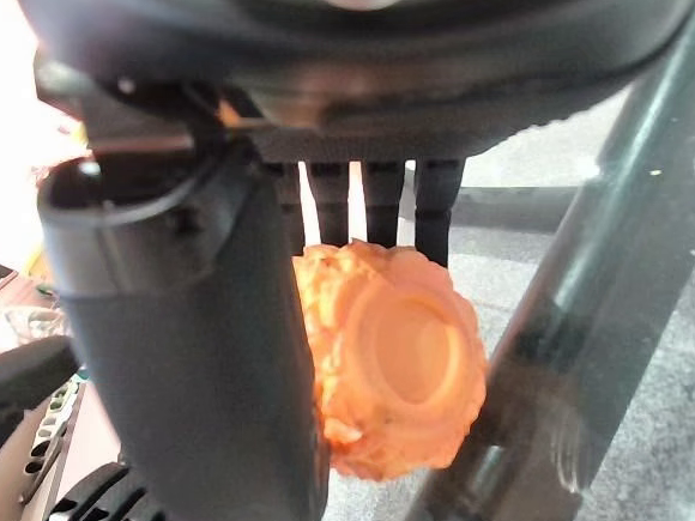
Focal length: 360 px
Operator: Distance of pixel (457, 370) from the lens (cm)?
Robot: approx. 12 cm
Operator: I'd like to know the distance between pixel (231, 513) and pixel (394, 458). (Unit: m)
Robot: approx. 0.07 m
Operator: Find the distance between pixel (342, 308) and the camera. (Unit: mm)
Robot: approx. 111 mm
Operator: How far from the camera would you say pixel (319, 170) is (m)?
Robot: approx. 0.12 m
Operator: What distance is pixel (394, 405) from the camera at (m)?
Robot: approx. 0.11 m
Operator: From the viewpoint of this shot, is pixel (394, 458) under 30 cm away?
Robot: yes
